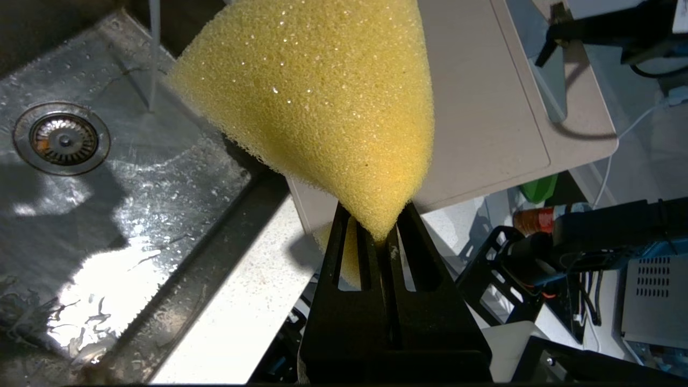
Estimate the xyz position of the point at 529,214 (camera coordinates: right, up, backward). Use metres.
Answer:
(0.427, -0.036, -0.801)

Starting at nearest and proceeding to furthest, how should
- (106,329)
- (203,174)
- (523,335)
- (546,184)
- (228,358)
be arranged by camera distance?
(523,335), (228,358), (106,329), (203,174), (546,184)

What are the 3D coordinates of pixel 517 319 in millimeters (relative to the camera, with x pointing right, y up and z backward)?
(319, -222, -635)

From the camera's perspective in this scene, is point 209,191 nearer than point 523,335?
No

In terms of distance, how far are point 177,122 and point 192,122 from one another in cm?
2.6

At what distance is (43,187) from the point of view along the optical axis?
51.5 cm

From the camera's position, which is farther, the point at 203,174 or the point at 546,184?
the point at 546,184

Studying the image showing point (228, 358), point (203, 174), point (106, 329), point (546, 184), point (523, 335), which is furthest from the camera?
point (546, 184)

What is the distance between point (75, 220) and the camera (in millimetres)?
530

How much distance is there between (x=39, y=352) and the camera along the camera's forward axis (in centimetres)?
47.9

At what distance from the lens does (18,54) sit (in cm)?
49.3

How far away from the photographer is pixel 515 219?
32.41 inches

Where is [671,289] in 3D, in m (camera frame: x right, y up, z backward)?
(0.963, -0.270, -1.016)

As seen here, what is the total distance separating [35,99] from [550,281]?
0.90 meters

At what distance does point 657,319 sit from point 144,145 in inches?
54.83

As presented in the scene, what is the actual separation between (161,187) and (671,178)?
50.90 inches

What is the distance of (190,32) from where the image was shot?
1.872 feet

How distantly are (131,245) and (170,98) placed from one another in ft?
0.88

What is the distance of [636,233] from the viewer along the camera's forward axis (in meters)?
0.46

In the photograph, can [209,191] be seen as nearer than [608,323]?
Yes

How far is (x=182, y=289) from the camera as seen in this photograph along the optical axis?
0.59 m

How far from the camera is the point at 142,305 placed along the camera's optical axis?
55.8 cm

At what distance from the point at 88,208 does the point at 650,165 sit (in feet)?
4.39
